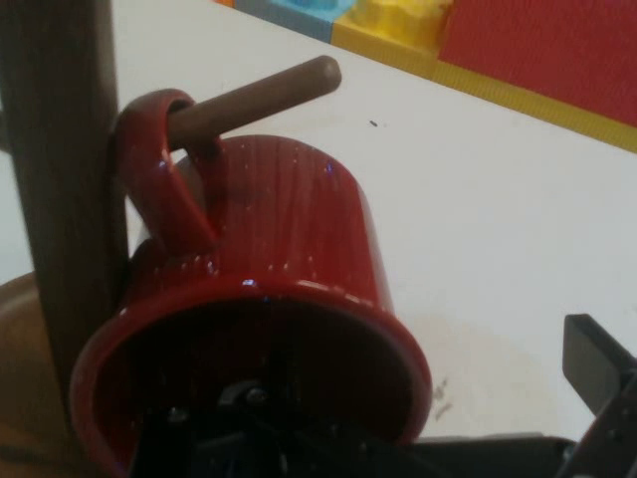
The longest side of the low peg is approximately 4.8cm.
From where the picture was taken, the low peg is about 15.8cm away.
